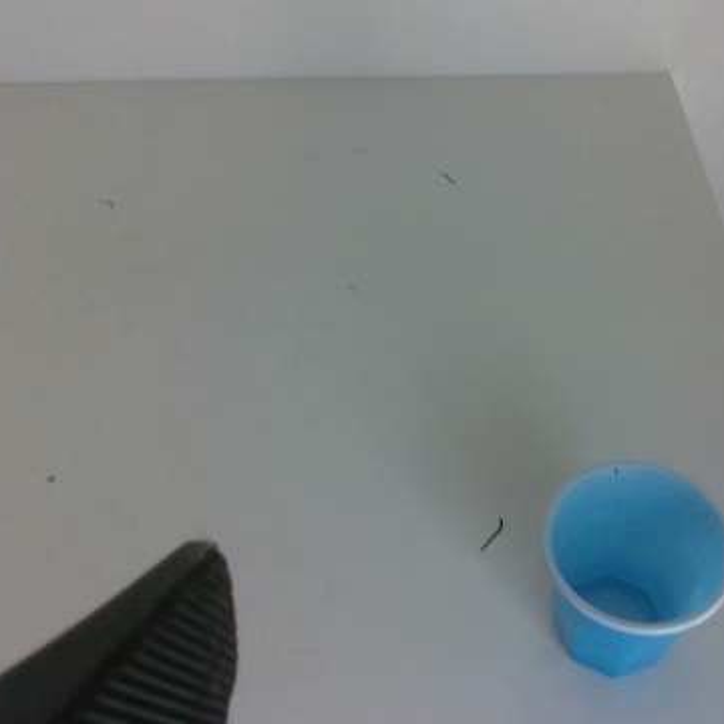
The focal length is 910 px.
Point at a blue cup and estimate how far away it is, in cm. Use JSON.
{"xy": [640, 554], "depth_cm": 38.3}
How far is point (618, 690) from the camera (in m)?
0.37
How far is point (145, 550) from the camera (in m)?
0.41
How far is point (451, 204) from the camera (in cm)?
56.5
